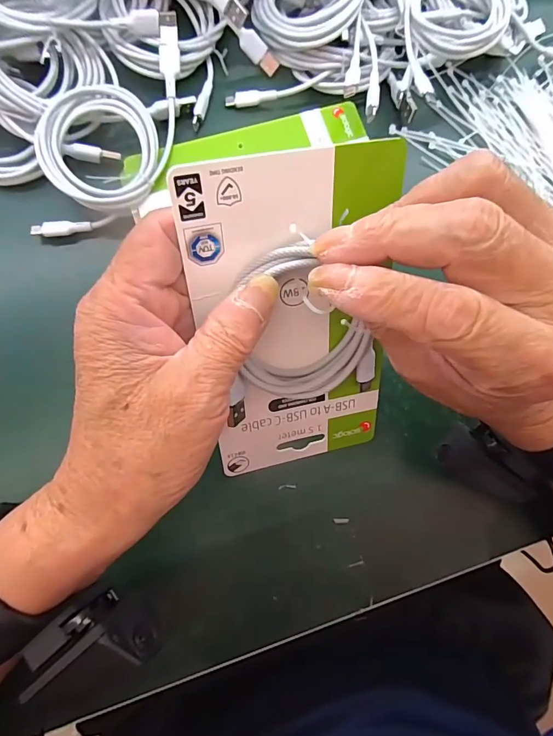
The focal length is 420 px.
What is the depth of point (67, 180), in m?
0.273
